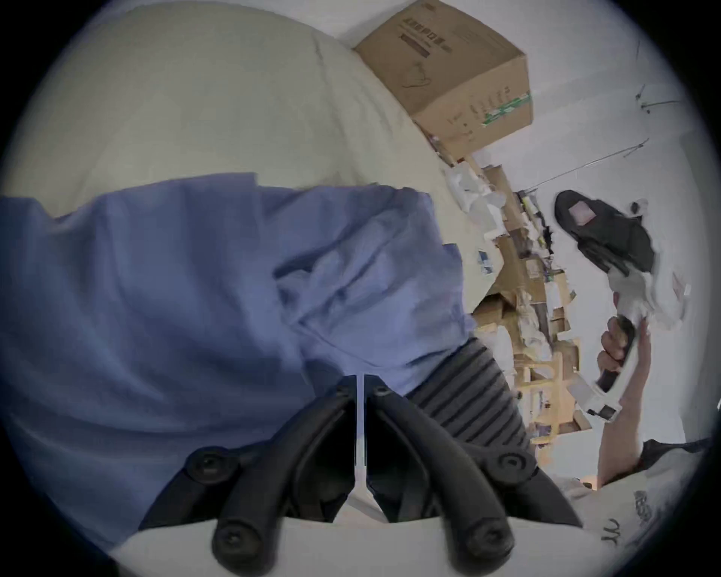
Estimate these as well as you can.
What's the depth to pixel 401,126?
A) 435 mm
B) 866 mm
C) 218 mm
A) 435 mm
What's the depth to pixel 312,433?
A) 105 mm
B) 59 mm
B) 59 mm
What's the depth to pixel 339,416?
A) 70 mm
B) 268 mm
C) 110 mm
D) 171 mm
A) 70 mm
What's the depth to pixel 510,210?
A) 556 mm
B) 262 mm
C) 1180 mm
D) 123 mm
C) 1180 mm
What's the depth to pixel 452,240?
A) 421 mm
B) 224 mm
A) 421 mm
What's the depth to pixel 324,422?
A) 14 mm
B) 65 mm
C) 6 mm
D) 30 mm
B) 65 mm
